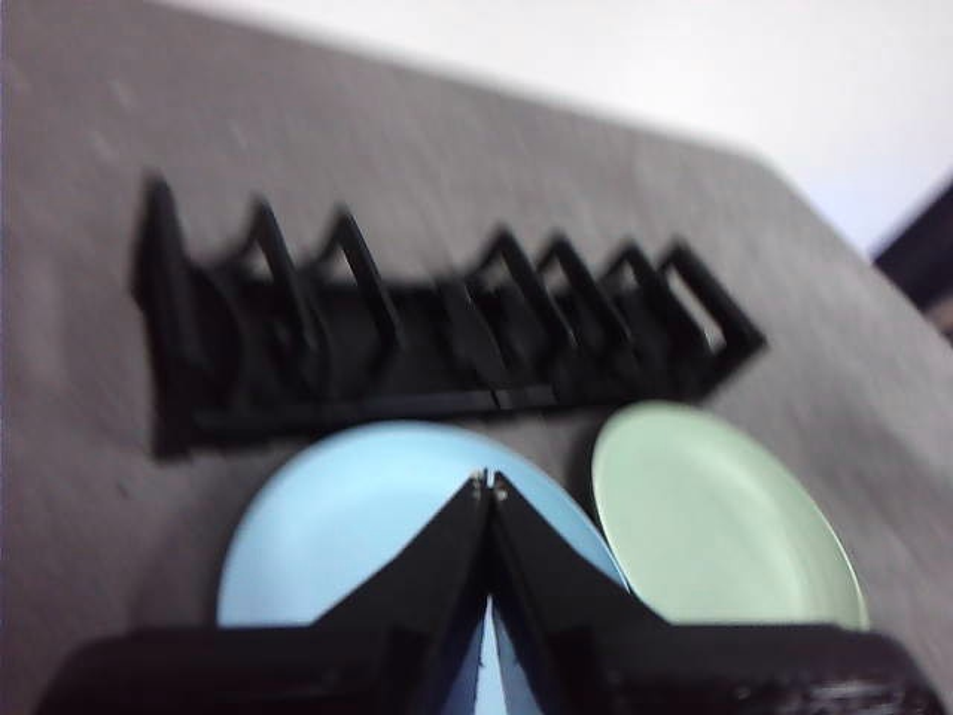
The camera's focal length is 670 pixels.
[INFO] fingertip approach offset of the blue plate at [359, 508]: 0.181m.
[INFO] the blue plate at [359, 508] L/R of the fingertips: Left.
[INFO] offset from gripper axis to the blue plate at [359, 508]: Left 0.065m, down 0.120m.
